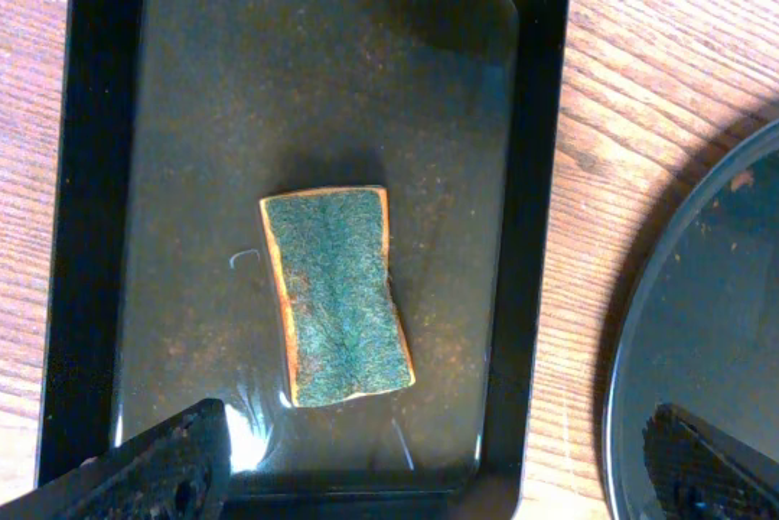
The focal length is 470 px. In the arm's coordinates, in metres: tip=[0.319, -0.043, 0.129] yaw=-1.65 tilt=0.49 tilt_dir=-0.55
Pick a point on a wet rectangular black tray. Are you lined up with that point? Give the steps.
Wet rectangular black tray: at (104, 23)
Going straight down, the gripper lands at: (375, 333)
Error right in the image ≈ -0.107 m
Error up in the image ≈ 0.123 m
Image right, in the arm's axes = (cos(yaw), sin(yaw)) = (cos(-1.65), sin(-1.65)) = (-0.079, -0.997)
Image up, in the arm's axes = (-sin(yaw), cos(yaw)) = (0.997, -0.079)
Move = error right × image right + error up × image up = -0.107 × (-0.079, -0.997) + 0.123 × (0.997, -0.079) = (0.131, 0.097) m
New position = tip + move = (0.319, -0.043) + (0.131, 0.097) = (0.450, 0.054) m
Distance to move = √(0.131² + 0.097²) = 0.163 m
Lined up (within 0.02 m)? 0.163 ≥ 0.02, so no
